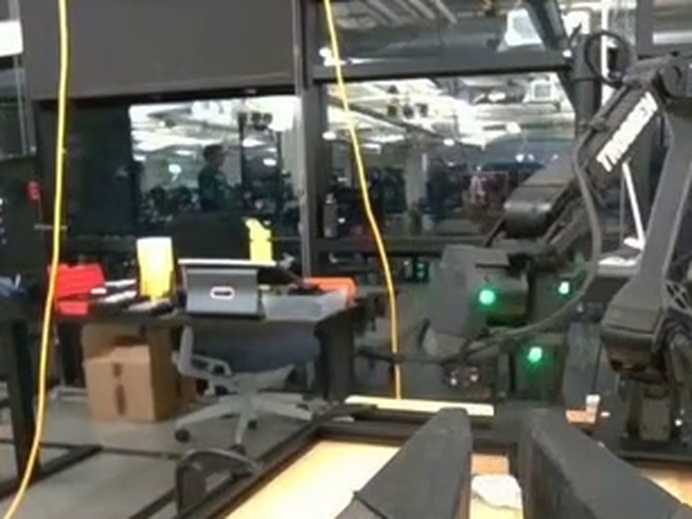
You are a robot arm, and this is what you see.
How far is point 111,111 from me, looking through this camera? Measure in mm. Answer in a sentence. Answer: Point 111,111 lies at roughly 3691 mm from the camera.
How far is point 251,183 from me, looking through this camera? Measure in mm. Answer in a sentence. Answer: Point 251,183 lies at roughly 3574 mm from the camera.
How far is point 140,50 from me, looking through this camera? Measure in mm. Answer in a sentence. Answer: Point 140,50 lies at roughly 3376 mm from the camera.
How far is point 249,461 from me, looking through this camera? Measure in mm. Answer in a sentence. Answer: Point 249,461 lies at roughly 715 mm from the camera.
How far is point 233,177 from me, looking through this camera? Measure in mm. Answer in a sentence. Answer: Point 233,177 lies at roughly 3592 mm from the camera.
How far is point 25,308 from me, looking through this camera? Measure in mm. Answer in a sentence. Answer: Point 25,308 lies at roughly 2293 mm from the camera.
